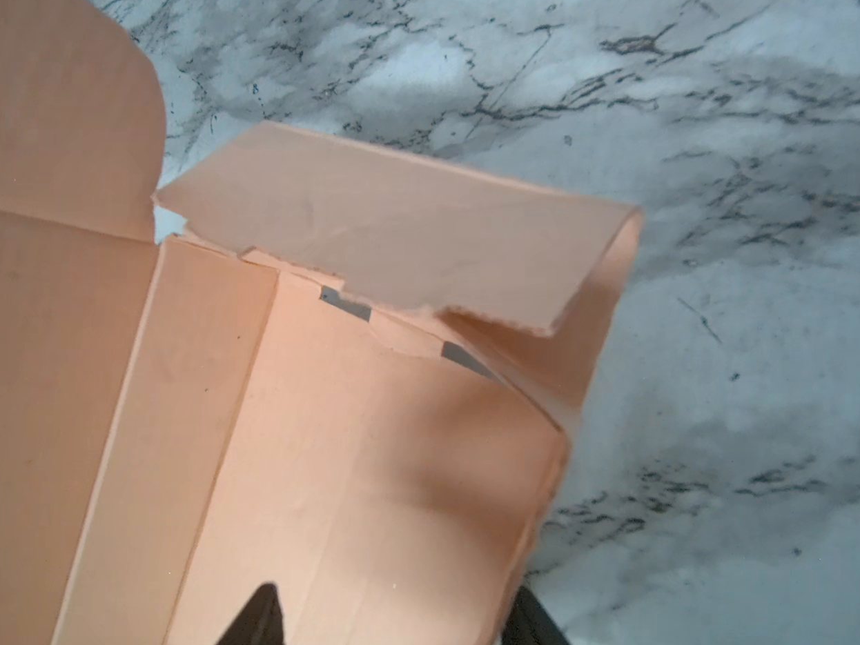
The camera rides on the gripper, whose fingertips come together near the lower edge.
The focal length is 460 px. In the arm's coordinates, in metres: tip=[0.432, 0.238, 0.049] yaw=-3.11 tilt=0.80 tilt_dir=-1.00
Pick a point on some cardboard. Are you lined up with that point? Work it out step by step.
Cardboard: at (76, 427)
Spot straight below the gripper: (445, 588)
Error right in the picture ≈ -0.077 m
Error up in the picture ≈ 0.035 m
Picture right, in the arm's axes = (cos(yaw), sin(yaw)) = (cos(-3.11), sin(-3.11)) = (-1.000, -0.032)
Picture up, in the arm's axes = (-sin(yaw), cos(yaw)) = (0.032, -1.000)
Move = error right × picture right + error up × picture up = -0.077 × (-1.000, -0.032) + 0.035 × (0.032, -1.000) = (0.078, -0.033) m
New position = tip + move = (0.432, 0.238) + (0.078, -0.033) = (0.510, 0.205) m
Distance to move = √(0.078² + (-0.033)²) = 0.085 m
Lined up (within 0.02 m)? 0.085 ≥ 0.02, so no
